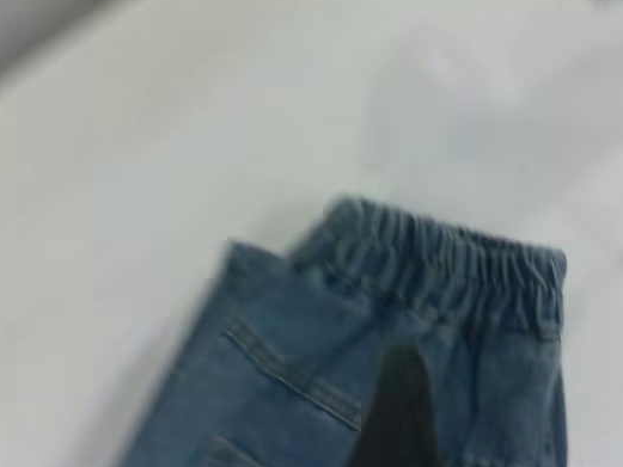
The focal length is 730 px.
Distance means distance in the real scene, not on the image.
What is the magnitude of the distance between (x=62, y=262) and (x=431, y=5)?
28.8 centimetres

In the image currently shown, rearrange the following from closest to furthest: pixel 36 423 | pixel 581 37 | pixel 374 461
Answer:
pixel 374 461, pixel 36 423, pixel 581 37

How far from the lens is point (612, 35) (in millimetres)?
494

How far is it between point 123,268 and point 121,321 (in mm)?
29

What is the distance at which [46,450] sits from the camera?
1.123ft

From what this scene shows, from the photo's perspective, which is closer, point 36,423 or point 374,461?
point 374,461

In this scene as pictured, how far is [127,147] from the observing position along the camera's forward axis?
1.369ft

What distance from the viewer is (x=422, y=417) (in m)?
0.101

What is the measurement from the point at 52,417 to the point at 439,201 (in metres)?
0.234

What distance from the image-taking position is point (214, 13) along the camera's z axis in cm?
46.6

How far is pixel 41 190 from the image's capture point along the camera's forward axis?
400 mm

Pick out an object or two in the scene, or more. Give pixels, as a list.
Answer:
- waistband [453,269]

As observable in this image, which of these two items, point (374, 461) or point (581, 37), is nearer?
point (374, 461)

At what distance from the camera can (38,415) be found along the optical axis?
35.0 cm

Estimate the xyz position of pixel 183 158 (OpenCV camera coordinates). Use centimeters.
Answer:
(-7.3, -4.3, 41.8)

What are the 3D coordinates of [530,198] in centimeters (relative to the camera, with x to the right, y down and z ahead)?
(13.0, -2.1, 43.1)

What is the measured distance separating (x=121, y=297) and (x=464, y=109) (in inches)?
9.28

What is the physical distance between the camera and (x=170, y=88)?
0.437 meters
